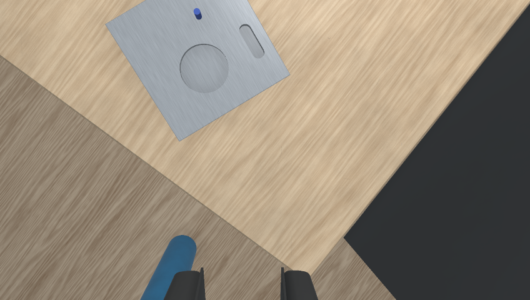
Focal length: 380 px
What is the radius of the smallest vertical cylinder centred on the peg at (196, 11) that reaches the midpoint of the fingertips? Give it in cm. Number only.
14.1
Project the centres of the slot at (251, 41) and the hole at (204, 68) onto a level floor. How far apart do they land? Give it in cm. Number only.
5.3
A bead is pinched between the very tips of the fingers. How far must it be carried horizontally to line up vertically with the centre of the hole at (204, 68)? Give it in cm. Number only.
9.3
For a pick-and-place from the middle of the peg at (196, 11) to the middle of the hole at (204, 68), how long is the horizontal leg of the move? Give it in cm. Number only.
4.9
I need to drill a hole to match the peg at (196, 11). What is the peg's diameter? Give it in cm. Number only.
0.6
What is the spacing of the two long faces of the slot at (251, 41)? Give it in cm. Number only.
1.2
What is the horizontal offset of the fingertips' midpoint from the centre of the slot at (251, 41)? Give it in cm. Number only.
11.5
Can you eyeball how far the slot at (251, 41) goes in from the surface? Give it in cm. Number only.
0.8
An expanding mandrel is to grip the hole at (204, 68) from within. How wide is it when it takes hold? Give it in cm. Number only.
4.7
